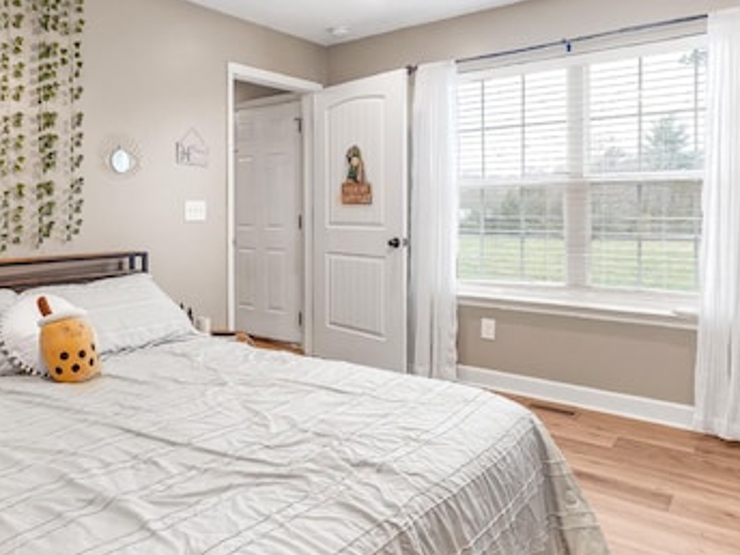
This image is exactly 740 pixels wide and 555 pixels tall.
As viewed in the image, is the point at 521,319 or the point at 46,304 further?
the point at 521,319

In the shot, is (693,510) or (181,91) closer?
(693,510)

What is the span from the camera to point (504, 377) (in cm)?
440

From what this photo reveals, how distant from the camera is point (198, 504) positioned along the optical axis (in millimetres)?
1329

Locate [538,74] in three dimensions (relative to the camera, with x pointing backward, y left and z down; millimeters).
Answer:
(-4124, -1037, -1307)

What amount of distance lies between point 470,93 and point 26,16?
2856mm

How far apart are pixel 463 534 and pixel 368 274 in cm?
308

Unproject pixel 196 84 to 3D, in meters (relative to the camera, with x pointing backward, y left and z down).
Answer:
(-3.73, 1.10, -1.22)

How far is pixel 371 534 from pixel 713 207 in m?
3.02

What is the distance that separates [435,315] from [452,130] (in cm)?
125

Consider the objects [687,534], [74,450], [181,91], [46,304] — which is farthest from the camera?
[181,91]

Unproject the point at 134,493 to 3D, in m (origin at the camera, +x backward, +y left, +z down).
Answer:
(-1.34, 0.52, 0.47)

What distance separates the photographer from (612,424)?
3900mm

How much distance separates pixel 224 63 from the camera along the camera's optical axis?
3.93 meters

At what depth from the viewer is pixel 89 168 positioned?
3.11m

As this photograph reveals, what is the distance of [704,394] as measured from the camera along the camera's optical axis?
376 cm

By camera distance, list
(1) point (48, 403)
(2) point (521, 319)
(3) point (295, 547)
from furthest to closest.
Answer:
1. (2) point (521, 319)
2. (1) point (48, 403)
3. (3) point (295, 547)

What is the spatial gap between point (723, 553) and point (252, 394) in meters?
1.79

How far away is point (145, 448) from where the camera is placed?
1596 millimetres

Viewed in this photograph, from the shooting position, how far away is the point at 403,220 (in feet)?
14.4

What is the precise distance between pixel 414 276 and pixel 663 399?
1.58m

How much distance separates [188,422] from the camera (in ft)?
5.88

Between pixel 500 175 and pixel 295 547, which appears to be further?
pixel 500 175
